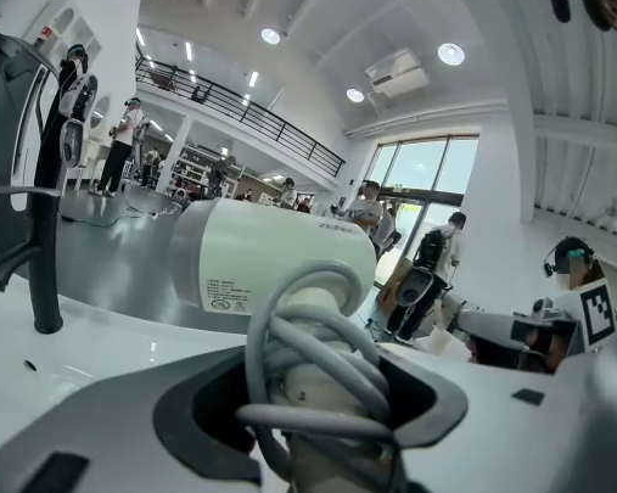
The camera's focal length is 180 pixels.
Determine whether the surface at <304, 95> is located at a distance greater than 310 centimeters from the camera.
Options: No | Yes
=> Yes
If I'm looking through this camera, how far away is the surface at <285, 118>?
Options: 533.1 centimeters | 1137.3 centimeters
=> 533.1 centimeters
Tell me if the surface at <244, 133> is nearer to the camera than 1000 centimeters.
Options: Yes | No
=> Yes
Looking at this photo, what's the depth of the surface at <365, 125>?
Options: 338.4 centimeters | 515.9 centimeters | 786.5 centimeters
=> 515.9 centimeters
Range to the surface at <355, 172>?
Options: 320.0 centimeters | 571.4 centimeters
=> 571.4 centimeters
